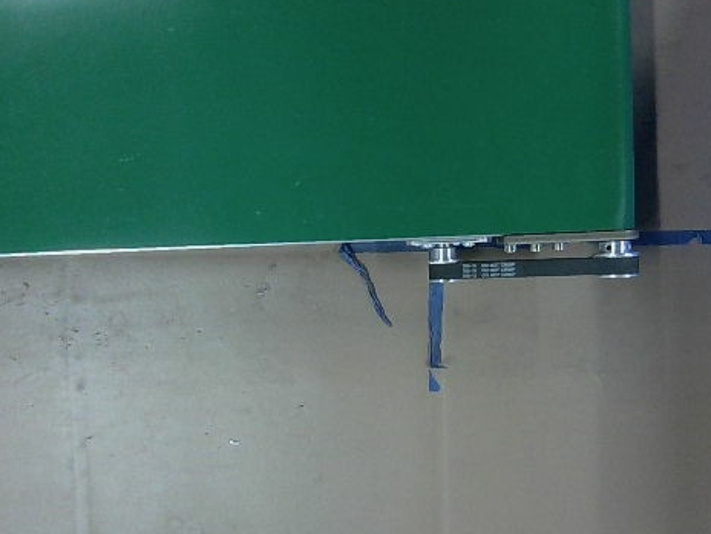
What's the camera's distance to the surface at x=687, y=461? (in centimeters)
Its depth is about 48.2cm.

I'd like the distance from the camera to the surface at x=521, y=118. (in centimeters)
The depth is 41.1cm.

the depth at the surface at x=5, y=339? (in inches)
That's 19.6in.

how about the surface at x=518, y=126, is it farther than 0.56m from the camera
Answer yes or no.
No

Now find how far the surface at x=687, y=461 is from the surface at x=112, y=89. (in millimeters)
Just about 444mm.

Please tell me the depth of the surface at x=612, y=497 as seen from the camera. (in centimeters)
It's 48.4cm away.

